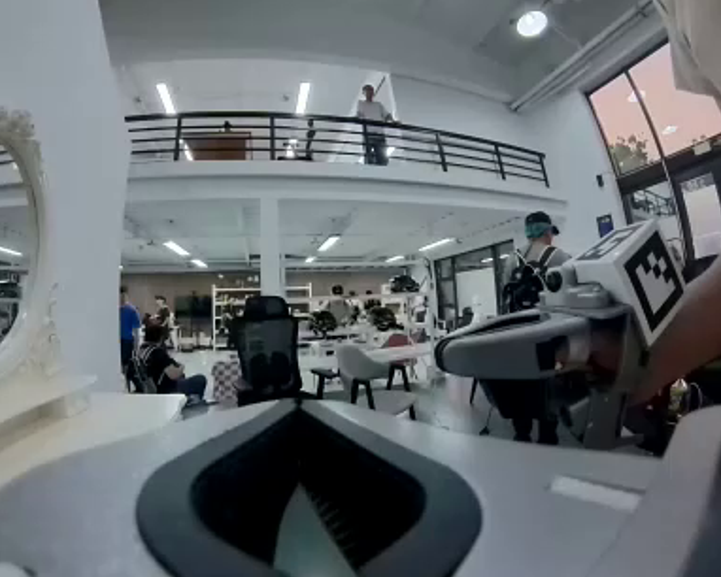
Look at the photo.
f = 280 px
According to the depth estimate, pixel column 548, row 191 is 4.71 m from the camera.
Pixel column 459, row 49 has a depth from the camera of 4.11 m.
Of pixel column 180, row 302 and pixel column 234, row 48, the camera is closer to pixel column 234, row 48.
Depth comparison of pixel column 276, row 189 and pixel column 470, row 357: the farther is pixel column 276, row 189.
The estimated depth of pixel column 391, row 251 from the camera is 5.59 m.
